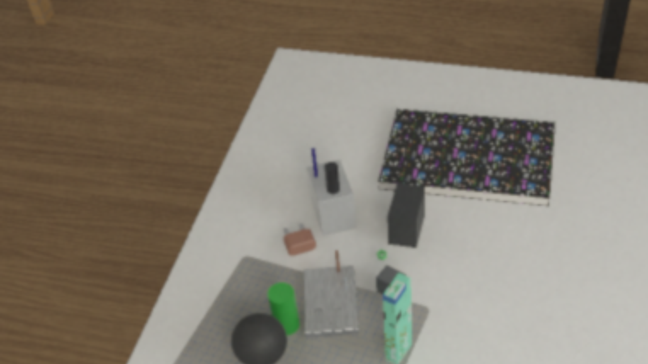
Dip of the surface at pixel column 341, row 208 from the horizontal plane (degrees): 90°
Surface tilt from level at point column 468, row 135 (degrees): 0°
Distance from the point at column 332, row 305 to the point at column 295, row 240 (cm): 11.7 centimetres
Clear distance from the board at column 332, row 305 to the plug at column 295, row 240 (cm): 3.6 centimetres
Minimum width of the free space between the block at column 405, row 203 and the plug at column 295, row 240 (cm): 9.6 centimetres
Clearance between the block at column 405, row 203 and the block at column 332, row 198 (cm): 4.9 centimetres
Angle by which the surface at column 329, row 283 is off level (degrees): 0°
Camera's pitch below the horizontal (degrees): 43°
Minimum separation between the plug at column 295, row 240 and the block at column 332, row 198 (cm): 1.4 centimetres
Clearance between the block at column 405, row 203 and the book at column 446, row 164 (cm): 4.0 centimetres
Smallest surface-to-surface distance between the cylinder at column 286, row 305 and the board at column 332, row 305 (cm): 0.7 centimetres
